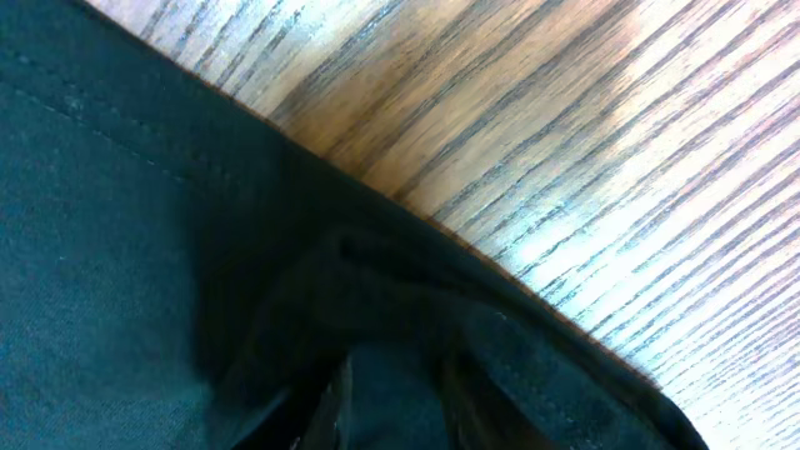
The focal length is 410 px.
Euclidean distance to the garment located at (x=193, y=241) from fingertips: 53 mm
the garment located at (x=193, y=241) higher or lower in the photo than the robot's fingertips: higher
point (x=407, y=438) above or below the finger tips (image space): below
